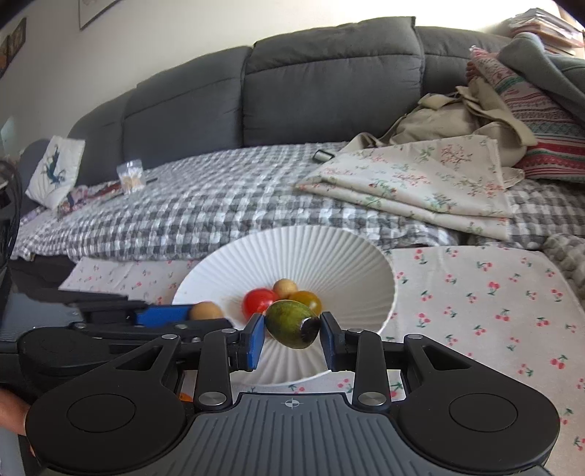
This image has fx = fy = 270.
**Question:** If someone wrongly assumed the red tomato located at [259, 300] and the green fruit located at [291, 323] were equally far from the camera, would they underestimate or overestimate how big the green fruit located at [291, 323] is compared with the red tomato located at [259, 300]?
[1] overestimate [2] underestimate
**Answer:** [1]

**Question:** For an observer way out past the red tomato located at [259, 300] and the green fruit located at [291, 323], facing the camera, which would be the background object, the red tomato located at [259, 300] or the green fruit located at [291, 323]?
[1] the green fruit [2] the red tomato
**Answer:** [1]

